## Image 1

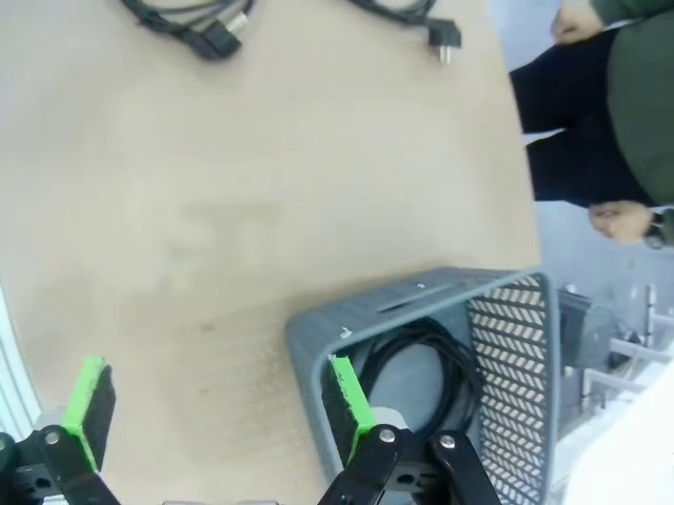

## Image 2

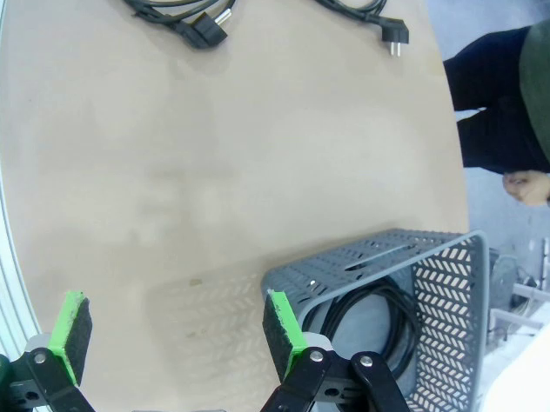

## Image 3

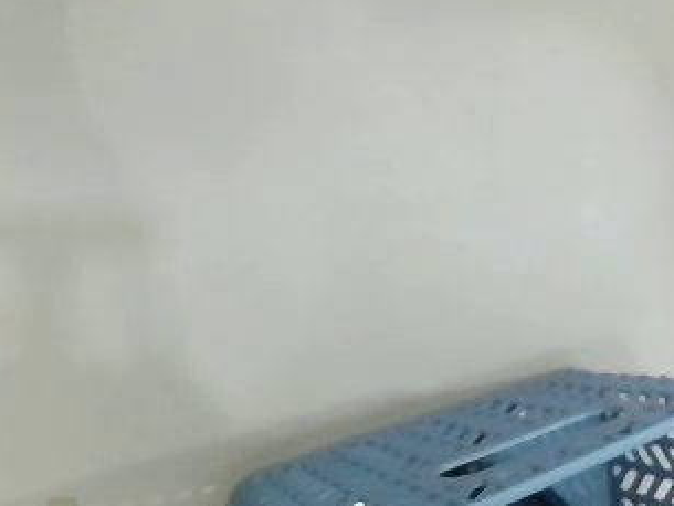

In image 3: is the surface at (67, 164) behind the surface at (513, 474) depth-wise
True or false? True
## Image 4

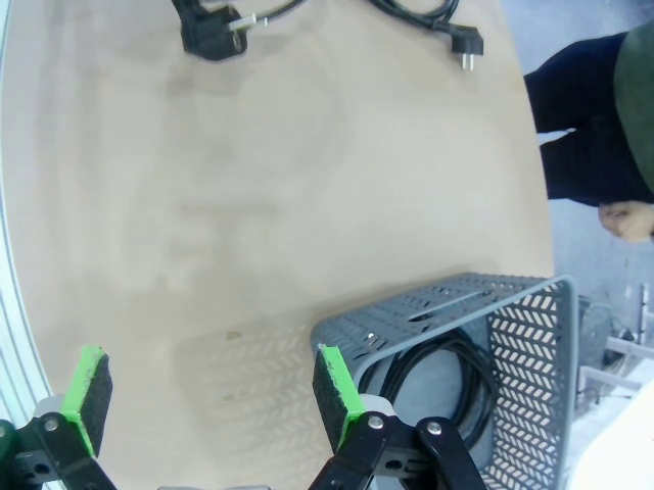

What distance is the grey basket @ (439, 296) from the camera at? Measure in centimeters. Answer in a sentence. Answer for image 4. The distance between the lens and the grey basket @ (439, 296) is 30.9 cm.
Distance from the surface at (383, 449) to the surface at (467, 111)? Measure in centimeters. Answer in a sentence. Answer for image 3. The estimated distance from the surface at (383, 449) to the surface at (467, 111) is 15.6 cm.
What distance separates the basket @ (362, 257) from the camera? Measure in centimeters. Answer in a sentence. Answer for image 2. Measured from the camera, the basket @ (362, 257) is 29.0 cm away.
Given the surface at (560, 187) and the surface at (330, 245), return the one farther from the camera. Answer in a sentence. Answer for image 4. Measured from the camera, the farther of the surface at (560, 187) and the surface at (330, 245) is the surface at (560, 187).
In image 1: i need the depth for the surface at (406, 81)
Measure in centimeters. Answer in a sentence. Looking through the camera, the surface at (406, 81) is about 36.1 cm away.
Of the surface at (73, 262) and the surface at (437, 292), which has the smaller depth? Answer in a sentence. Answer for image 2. Looking at the surface at (73, 262) and the surface at (437, 292), what sits nearer the lens is the surface at (73, 262).
